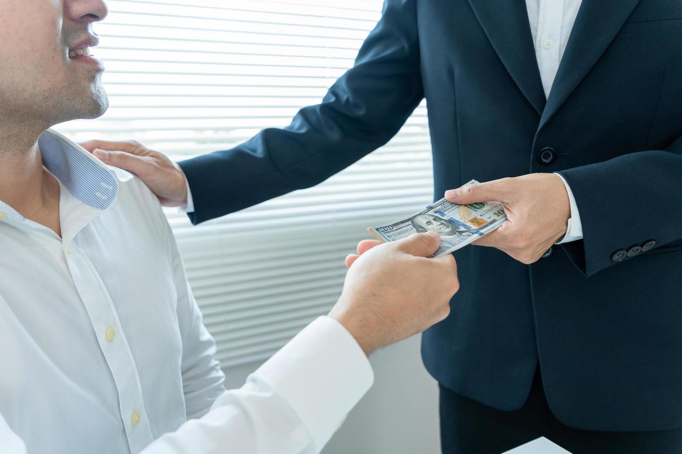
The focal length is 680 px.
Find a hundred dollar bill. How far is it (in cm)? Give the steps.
Position in the image: (447, 223)
Edges: (371, 233), (505, 216)
Size in the image = sqrt((505 - 371)^2 + (233 - 216)^2) = 135 px
Physical size: about 14.3 cm
Depth = focal length * physical size / size in the image = 680 * 14.3 / 135 = 72.0 cm
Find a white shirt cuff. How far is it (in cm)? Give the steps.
Position in the image: (574, 218)
Edges: (561, 174), (574, 240)
Size in the image = sqrt((574 - 561)^2 + (240 - 174)^2) = 67 px
Physical size: about 6.8 cm
Depth = focal length * physical size / size in the image = 680 * 6.8 / 67 = 69.0 cm
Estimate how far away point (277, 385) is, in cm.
52.4
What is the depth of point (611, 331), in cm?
75.0
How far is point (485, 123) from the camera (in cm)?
77.7
